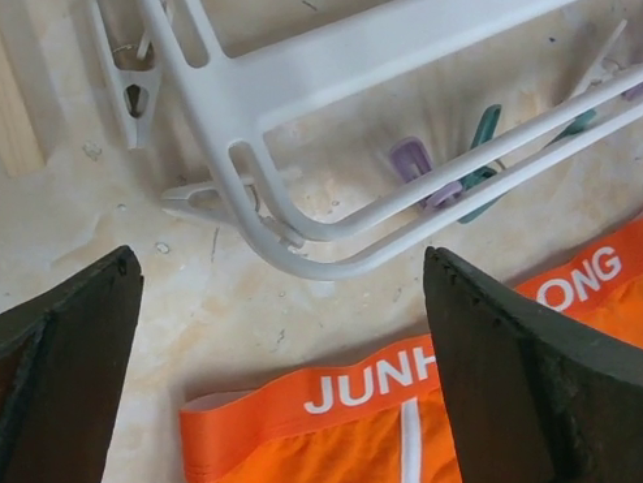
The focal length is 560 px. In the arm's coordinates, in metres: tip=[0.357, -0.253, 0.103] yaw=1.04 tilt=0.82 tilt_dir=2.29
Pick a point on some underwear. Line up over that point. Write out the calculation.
Underwear: pixel (339, 434)
Spot straight below the gripper: (255, 245)
Gap right in the picture ≈ 0.058 m
Gap up in the picture ≈ -0.105 m
Picture right, in the arm's axes = (cos(yaw), sin(yaw)) = (cos(1.04), sin(1.04)) = (0.506, 0.862)
Picture up, in the arm's axes = (-sin(yaw), cos(yaw)) = (-0.862, 0.506)
Move = gap right * picture right + gap up * picture up = 0.058 * (0.506, 0.862) + (-0.105) * (-0.862, 0.506) = (0.120, -0.003) m
Target = tip + move = (0.357, -0.253) + (0.120, -0.003) = (0.477, -0.256) m
Length of the move = sqrt(0.120^2 + (-0.003)^2) = 0.120 m
Lined up before moving (within 0.02 m)? 0.120 >= 0.02, so no
